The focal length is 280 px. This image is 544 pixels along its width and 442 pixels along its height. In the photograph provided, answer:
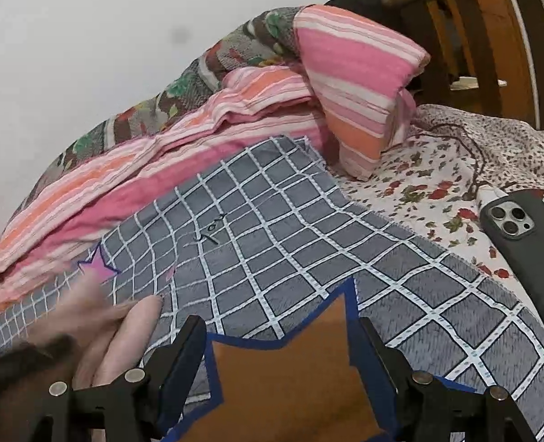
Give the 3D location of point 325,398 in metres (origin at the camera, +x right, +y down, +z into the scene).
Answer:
(0.029, 0.097, 0.128)

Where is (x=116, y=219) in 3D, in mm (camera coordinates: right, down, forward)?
(-281, -8, 449)

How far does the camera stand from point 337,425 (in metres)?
0.113

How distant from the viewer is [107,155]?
20.39 inches

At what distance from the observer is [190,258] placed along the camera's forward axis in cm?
33.1

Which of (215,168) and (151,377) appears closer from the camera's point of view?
(151,377)

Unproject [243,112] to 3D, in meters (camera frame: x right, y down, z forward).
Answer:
(-0.050, -0.186, 0.453)

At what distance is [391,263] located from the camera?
0.660 ft

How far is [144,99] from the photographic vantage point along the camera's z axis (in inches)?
23.62

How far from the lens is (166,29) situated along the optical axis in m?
0.547

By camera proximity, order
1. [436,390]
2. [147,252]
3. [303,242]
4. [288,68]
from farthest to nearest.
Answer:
[288,68] > [147,252] > [303,242] > [436,390]

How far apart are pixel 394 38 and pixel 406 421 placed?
428mm

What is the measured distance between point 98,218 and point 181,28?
1.634 feet

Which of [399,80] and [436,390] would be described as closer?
[436,390]

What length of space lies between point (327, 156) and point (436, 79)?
0.895ft

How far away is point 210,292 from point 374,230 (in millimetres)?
175

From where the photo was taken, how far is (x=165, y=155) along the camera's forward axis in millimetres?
477

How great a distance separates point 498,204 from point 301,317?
19.7cm

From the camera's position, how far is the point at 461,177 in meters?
0.255

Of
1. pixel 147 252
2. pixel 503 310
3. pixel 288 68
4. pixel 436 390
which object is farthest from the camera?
pixel 288 68

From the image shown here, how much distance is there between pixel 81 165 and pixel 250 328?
1.823 feet

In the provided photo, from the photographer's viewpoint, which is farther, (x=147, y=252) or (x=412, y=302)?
(x=147, y=252)

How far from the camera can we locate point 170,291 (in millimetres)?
294
